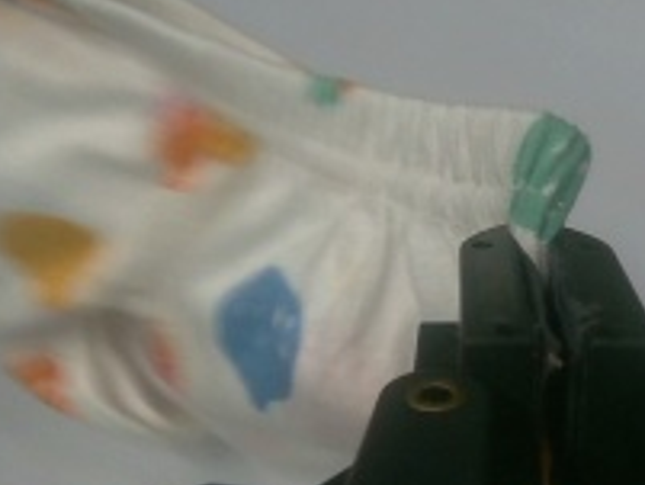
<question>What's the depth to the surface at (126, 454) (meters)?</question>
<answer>0.269 m, roughly.</answer>
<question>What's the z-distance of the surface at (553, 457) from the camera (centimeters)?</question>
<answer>Maybe 7.4 cm.</answer>
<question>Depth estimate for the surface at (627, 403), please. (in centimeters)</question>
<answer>I'd estimate 6.8 cm.</answer>
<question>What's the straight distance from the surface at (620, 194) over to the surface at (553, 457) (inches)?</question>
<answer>Straight line: 8.8 in.</answer>
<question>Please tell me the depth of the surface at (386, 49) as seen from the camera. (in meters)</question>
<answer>Its depth is about 0.371 m.</answer>
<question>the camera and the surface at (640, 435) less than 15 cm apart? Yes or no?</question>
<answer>yes</answer>
